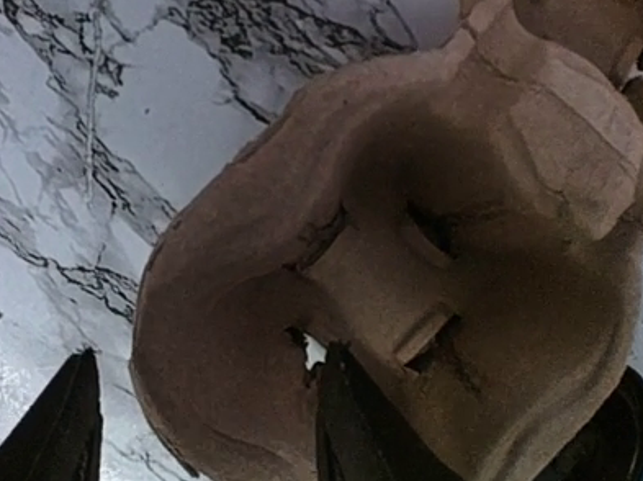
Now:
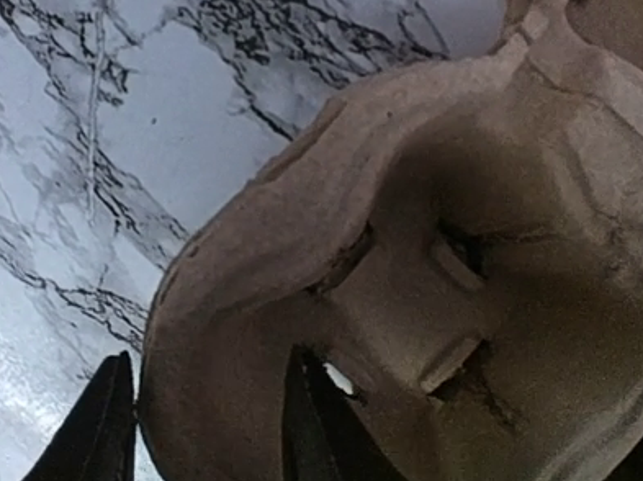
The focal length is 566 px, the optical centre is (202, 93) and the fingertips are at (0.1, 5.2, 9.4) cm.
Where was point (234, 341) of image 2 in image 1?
[219, 311]
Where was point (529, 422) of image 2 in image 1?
[495, 388]
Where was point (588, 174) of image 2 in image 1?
[533, 152]
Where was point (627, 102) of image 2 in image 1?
[568, 86]
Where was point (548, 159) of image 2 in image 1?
[496, 140]
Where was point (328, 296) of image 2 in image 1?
[306, 273]
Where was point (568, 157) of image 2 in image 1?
[514, 138]
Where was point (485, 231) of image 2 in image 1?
[448, 211]
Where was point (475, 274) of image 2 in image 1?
[443, 252]
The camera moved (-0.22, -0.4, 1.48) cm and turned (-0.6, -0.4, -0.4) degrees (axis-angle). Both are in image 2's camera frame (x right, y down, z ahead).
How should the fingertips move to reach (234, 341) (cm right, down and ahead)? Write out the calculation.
Same point in image 1: (219, 311)
Lens distortion: too large to triangulate
Depth by eye ≈ 10.6 cm
Right of the camera ≈ 0.7 cm
Down from the camera ≈ 5.0 cm
Offset = (right, down, depth) − fingertips = (0.7, 5.0, 10.6) − (0.1, 5.2, 9.4) = (0.6, -0.2, 1.2) cm
Between the fingers? maybe
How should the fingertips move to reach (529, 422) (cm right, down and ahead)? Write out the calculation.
Same point in image 1: (495, 388)
Lens distortion: too large to triangulate
Depth by eye ≈ 9.8 cm
Right of the camera ≈ 7.4 cm
Down from the camera ≈ 7.4 cm
Offset = (right, down, depth) − fingertips = (7.4, 7.4, 9.8) − (0.1, 5.2, 9.4) = (7.3, 2.2, 0.4) cm
Between the fingers? no
